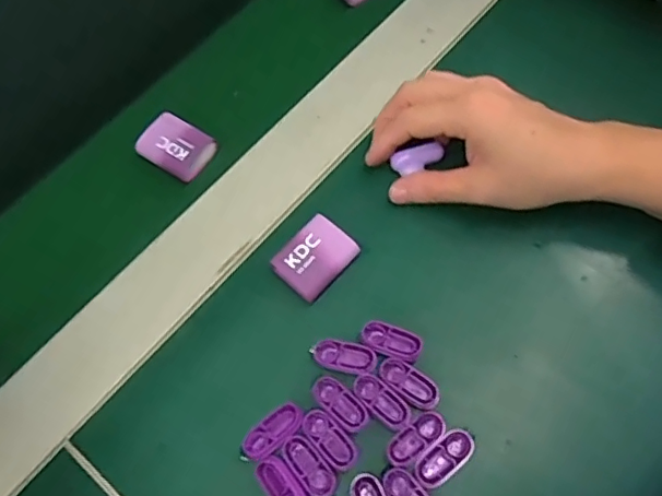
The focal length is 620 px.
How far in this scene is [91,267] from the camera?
40.5 cm

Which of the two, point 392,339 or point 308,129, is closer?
point 392,339

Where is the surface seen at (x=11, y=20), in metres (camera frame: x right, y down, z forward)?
(-0.321, -0.229, 0.625)

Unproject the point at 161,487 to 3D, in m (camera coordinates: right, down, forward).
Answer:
(-0.087, 0.123, 0.322)

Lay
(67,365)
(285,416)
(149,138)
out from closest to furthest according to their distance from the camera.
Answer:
(285,416)
(67,365)
(149,138)

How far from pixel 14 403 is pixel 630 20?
18.06 inches

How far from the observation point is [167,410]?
33.8 cm

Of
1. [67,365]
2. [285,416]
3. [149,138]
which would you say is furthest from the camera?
[149,138]

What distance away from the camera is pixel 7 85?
0.64 m

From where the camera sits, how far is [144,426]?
335 millimetres

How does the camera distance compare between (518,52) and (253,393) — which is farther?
(518,52)

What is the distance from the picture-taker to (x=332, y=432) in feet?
1.06

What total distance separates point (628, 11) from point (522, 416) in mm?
288

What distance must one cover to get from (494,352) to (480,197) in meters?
0.09

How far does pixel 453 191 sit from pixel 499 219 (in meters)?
0.04

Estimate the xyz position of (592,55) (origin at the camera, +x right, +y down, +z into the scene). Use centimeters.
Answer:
(18.6, -13.7, 42.9)

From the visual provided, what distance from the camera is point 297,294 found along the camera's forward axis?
358mm

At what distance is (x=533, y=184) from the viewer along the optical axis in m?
0.34

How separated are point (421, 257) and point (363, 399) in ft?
0.29

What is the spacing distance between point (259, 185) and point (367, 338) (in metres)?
0.12

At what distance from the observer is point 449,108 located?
339mm

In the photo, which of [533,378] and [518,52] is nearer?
[533,378]

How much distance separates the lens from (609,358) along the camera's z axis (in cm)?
33.6
